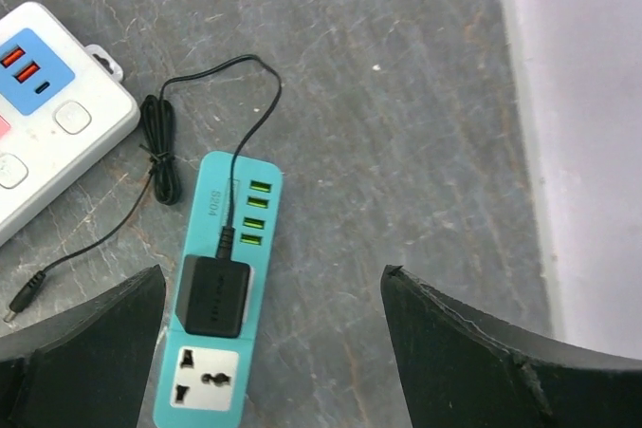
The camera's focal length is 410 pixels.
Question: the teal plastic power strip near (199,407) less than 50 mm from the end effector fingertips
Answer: no

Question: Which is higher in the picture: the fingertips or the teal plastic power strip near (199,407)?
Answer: the fingertips

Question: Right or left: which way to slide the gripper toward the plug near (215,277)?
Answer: left

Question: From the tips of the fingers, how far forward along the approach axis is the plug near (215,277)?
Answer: 1.7 cm

